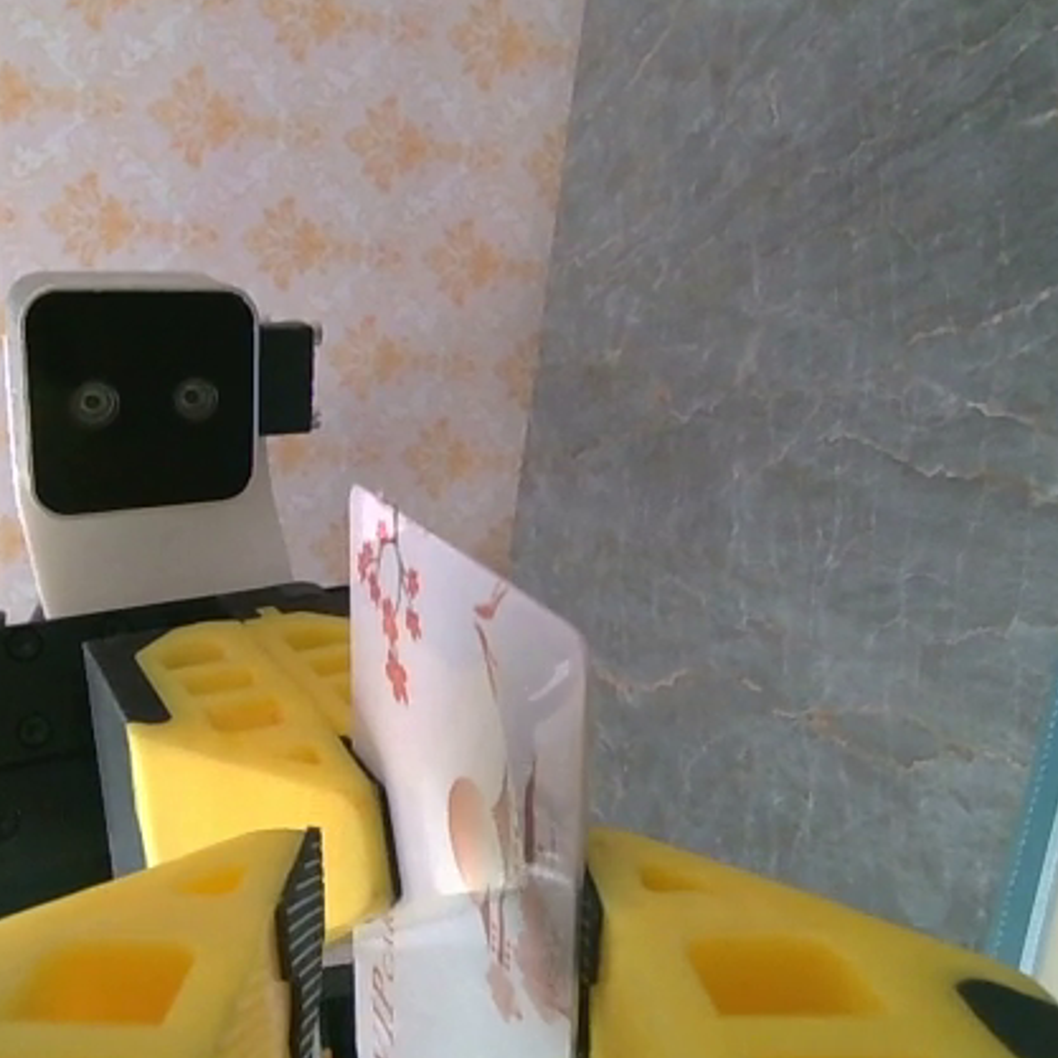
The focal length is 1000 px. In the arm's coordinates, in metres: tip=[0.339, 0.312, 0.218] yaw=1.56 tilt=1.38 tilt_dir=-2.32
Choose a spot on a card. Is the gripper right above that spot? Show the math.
Card: at (465, 739)
Where the gripper would land: right of the image
Error right in the image ≈ 0.003 m
Error up in the image ≈ 0.013 m
Image right, in the arm's axes = (cos(yaw), sin(yaw)) = (cos(1.56), sin(1.56)) = (0.011, 1.000)
Image up, in the arm's axes = (-sin(yaw), cos(yaw)) = (-1.000, 0.011)
Move = error right × image right + error up × image up = 0.003 × (0.011, 1.000) + 0.013 × (-1.000, 0.011) = (-0.013, 0.003) m
New position = tip + move = (0.339, 0.312) + (-0.013, 0.003) = (0.326, 0.315) m
Length of the move = √((-0.013)² + 0.003²) = 0.013 m
Lined up (within 0.02 m)? 0.013 < 0.02, so yes
